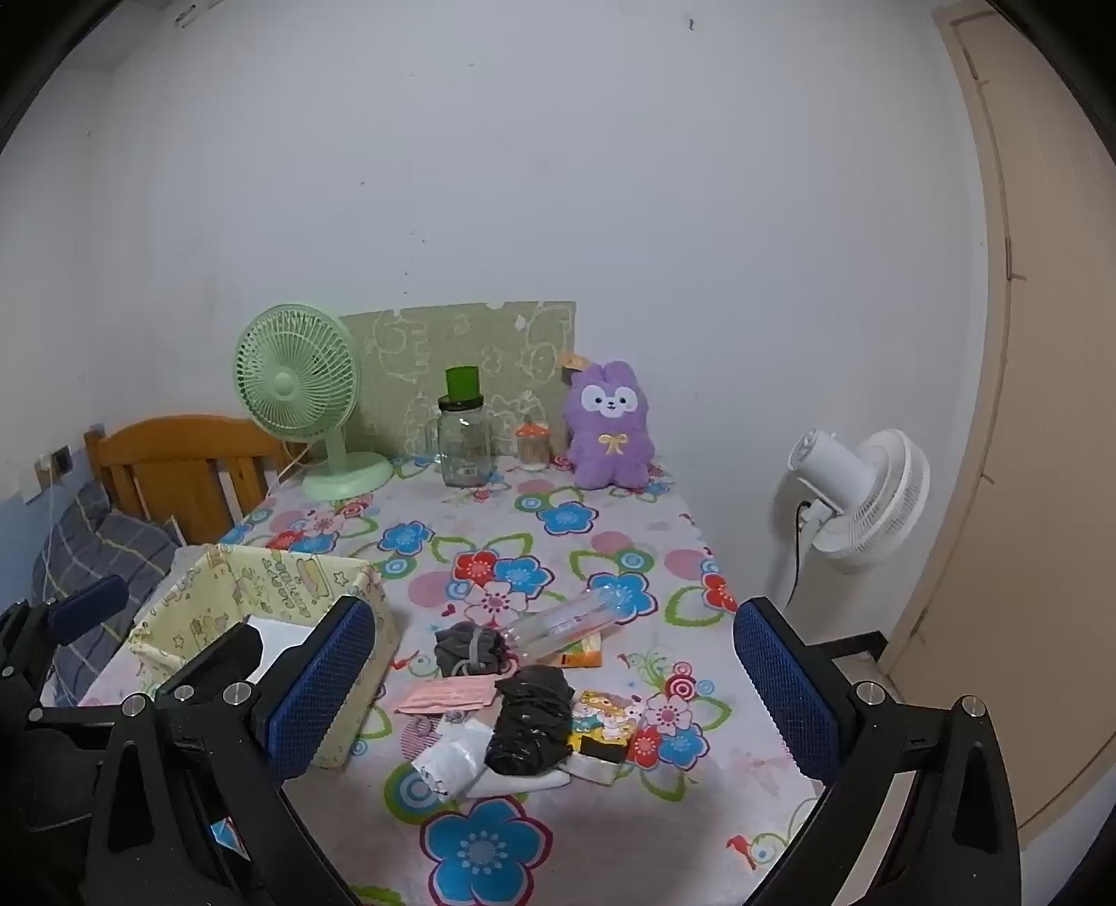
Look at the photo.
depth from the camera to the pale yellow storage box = 34 centimetres.
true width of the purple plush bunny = 12 centimetres.
